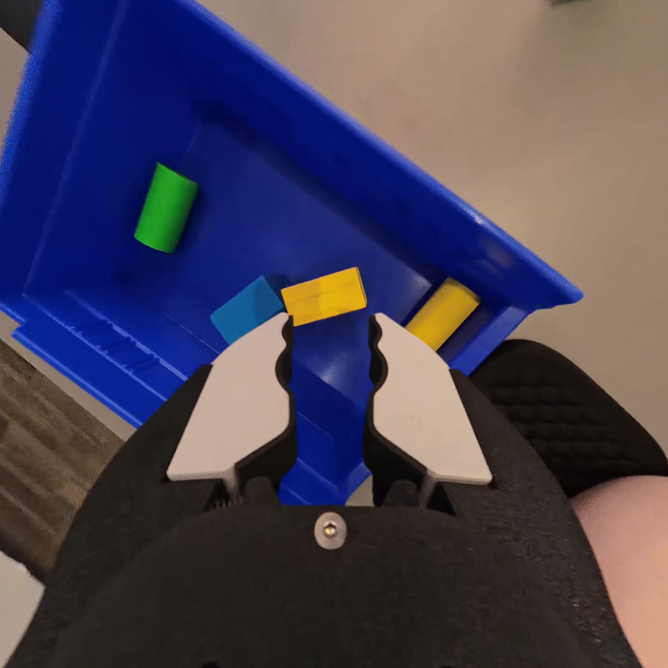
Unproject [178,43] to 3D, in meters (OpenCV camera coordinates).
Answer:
(-0.091, -0.169, 0.163)

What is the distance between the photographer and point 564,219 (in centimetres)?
20.4

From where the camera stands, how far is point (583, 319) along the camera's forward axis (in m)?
0.22

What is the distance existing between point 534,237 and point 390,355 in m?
0.19

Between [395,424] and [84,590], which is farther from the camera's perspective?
[395,424]

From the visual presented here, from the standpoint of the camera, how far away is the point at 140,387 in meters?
0.20

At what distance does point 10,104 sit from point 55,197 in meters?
0.18

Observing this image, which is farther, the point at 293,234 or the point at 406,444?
the point at 293,234

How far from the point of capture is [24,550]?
1.62 metres

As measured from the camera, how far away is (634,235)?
20.0 centimetres

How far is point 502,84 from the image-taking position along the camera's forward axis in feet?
0.63

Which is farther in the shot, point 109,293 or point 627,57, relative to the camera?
point 109,293

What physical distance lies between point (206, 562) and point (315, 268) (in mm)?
216

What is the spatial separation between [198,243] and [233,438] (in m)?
0.23

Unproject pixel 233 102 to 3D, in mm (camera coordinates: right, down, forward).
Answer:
(-70, -161, 195)

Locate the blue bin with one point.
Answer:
[361, 173]

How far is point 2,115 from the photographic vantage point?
0.836 feet

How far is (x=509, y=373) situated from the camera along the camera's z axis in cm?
21.8
